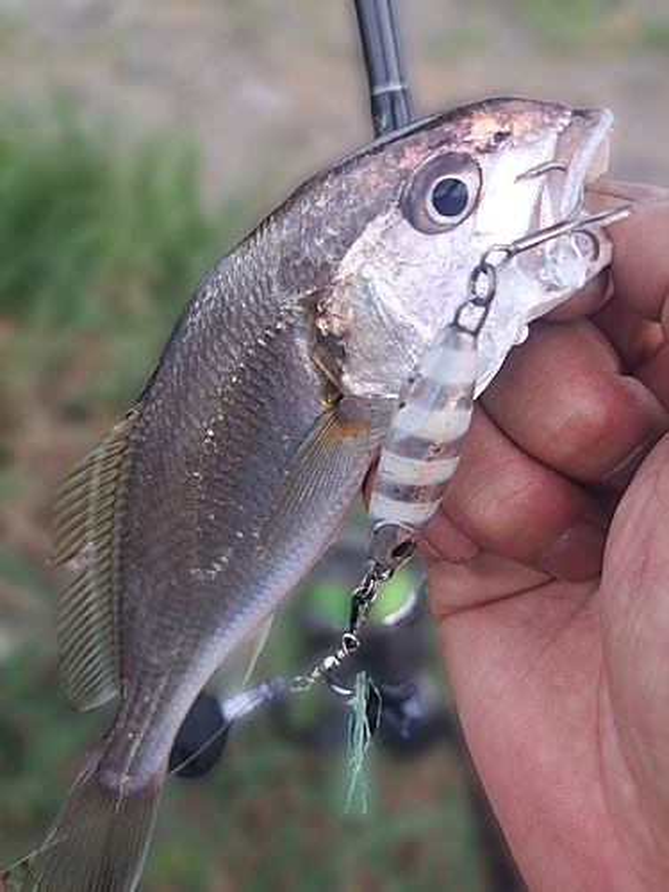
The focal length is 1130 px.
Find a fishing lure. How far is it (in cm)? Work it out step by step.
Pixel: (432, 434)
Endpoints: (307, 687), (543, 166)
Size in the image = √((543 - 307)² + (687 - 166)²) = 572 px
Actual size ≈ 8.5 cm
Distance from the camera = focal length × actual size / size in the image = 1130 × 8.5 / 572 = 16.8 cm
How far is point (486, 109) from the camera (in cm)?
18.0
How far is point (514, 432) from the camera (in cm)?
19.7
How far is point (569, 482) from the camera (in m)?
0.20
